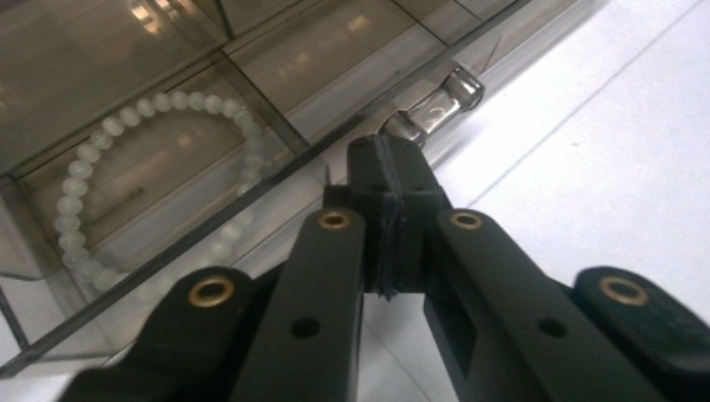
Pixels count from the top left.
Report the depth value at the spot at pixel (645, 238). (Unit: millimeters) It's 113 millimeters away.
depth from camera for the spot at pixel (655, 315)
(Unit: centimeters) Close to 5.6 centimeters.
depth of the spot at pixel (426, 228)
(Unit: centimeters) The depth is 8.4 centimeters.
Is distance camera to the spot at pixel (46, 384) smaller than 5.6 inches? Yes.
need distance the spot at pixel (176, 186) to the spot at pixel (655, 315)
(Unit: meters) Somewhere around 0.123 meters.
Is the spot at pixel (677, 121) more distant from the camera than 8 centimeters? Yes.
